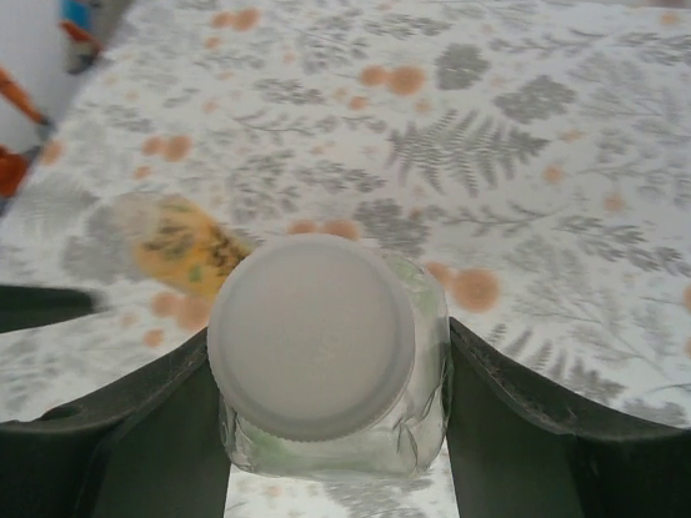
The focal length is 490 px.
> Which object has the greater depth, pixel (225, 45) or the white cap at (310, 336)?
pixel (225, 45)
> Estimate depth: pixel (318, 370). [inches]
4.1
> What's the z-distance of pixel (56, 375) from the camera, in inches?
21.8
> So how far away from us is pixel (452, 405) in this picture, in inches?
4.8
